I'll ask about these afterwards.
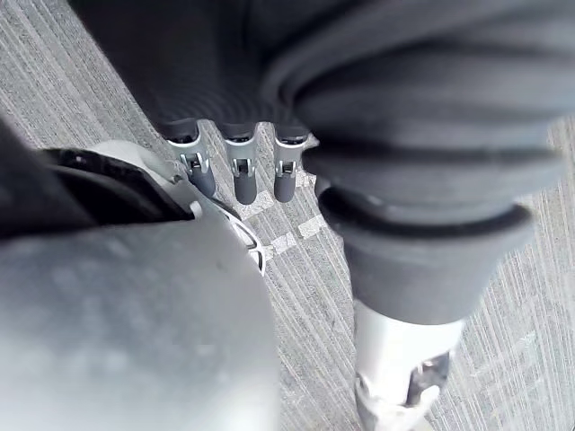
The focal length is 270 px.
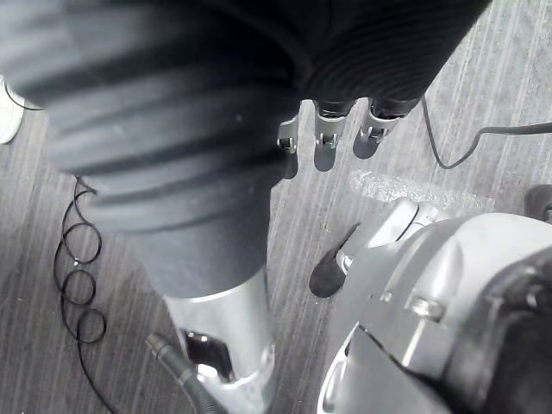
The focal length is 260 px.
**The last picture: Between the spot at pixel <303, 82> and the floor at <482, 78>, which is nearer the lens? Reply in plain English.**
Going with the spot at pixel <303, 82>.

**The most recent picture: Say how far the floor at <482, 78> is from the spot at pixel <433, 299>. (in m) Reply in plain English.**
Around 0.633 m.

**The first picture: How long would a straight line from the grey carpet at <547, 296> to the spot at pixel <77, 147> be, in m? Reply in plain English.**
Approximately 1.377 m.

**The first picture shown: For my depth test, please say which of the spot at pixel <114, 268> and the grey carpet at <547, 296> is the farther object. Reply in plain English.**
I think the grey carpet at <547, 296>.

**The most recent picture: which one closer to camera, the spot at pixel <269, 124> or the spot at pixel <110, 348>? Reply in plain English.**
I'd say the spot at pixel <269, 124>.

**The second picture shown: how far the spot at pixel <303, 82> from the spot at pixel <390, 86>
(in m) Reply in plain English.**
Just about 0.033 m.

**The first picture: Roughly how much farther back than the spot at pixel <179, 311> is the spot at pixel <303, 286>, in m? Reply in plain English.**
0.619 m behind.

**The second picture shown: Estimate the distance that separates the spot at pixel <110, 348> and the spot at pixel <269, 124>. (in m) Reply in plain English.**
0.883 m

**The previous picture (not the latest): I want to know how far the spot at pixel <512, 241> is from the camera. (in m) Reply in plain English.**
The depth is 0.065 m.

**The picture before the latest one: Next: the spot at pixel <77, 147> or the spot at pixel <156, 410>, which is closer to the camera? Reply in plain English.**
The spot at pixel <156, 410> is closer to the camera.

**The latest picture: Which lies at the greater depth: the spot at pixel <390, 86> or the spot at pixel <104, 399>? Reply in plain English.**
My answer is the spot at pixel <104, 399>.

